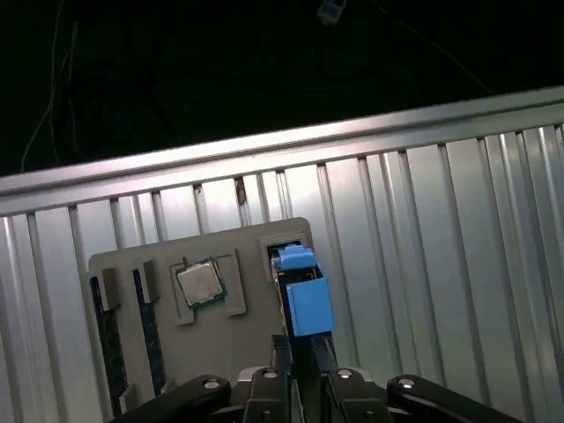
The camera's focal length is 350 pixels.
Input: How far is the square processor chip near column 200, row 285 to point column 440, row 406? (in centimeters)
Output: 24.2
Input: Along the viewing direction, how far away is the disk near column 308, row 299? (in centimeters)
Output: 17.1
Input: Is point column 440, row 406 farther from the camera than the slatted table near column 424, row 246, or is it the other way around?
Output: slatted table near column 424, row 246
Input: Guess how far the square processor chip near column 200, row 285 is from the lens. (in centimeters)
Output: 30.8
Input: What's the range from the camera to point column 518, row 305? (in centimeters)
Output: 33.3
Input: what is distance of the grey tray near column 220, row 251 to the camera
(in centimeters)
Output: 31.7
